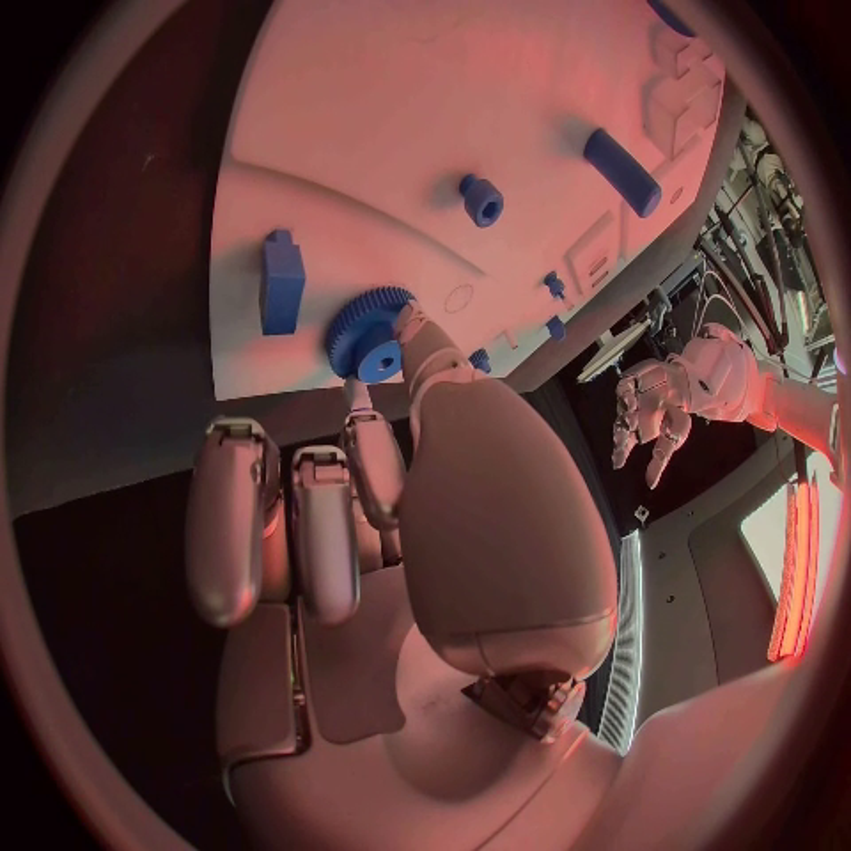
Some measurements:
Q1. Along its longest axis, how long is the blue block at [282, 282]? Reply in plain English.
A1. 31 mm or so.

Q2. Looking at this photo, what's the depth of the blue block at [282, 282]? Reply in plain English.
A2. Maybe 60 mm.

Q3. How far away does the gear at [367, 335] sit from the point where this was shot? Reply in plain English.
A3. About 120 mm.

